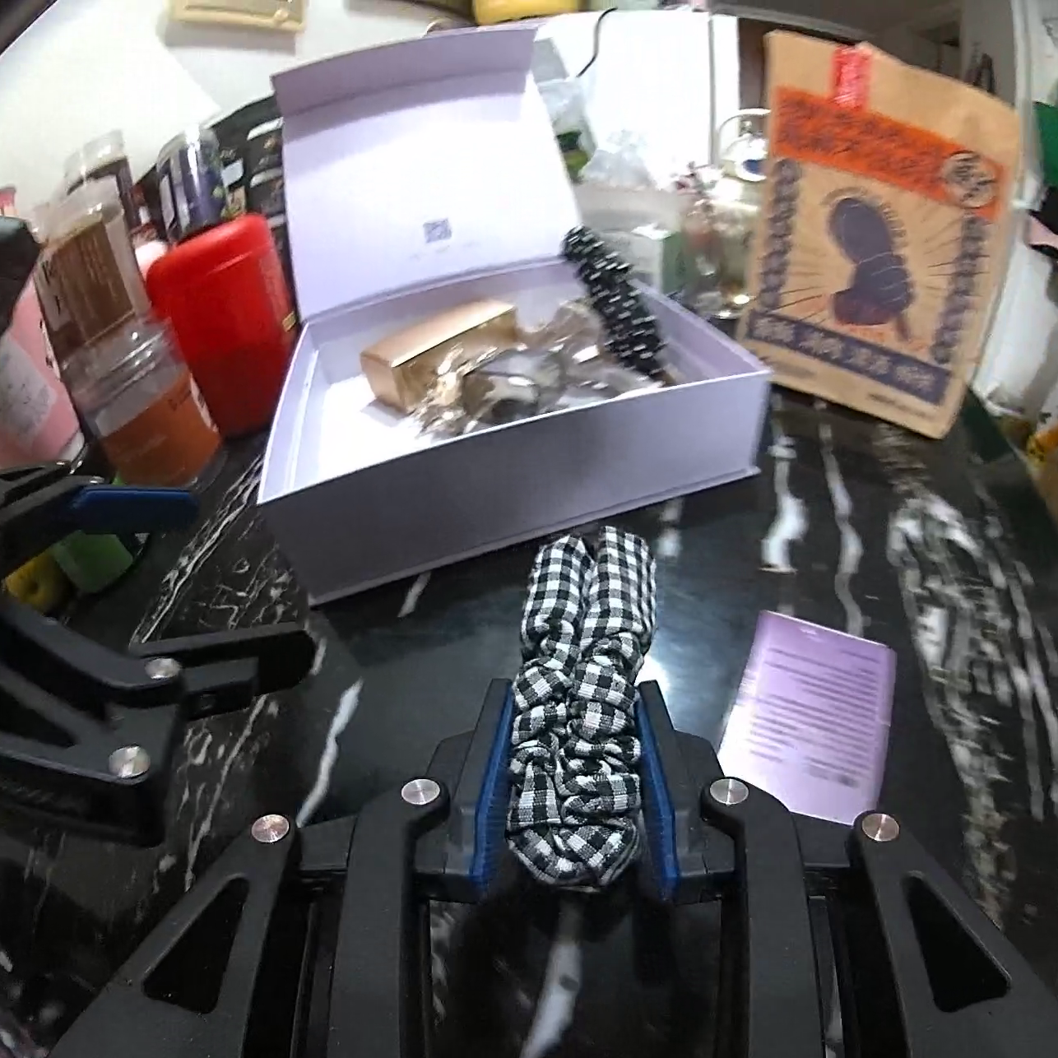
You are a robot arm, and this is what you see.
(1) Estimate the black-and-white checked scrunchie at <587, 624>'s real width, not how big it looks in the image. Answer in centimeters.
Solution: 2.6 centimeters.
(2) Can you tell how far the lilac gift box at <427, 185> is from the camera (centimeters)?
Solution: 29.8 centimeters.
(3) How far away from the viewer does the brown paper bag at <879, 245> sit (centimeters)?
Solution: 20.8 centimeters.
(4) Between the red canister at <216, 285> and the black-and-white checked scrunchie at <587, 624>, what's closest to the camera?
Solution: The black-and-white checked scrunchie.
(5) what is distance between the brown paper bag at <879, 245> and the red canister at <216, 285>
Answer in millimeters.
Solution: 403 millimeters.
